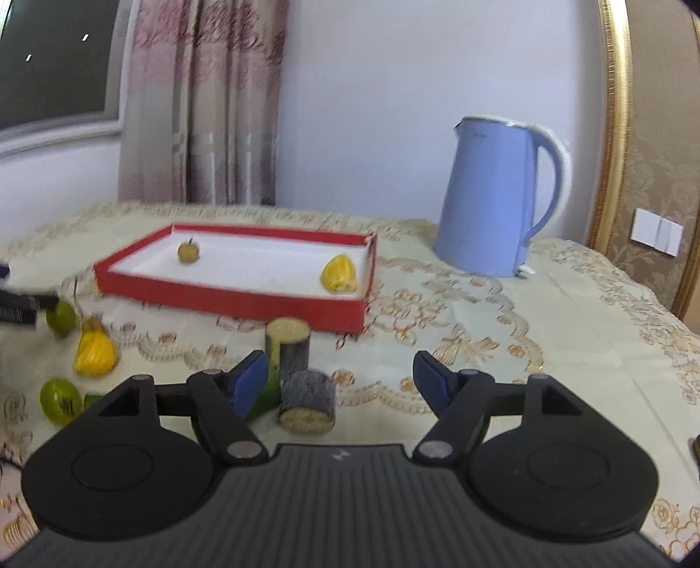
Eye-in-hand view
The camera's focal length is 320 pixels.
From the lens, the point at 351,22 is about 101 cm away.
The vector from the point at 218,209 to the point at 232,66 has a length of 68 cm.
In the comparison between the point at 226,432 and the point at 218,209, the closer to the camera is the point at 226,432.
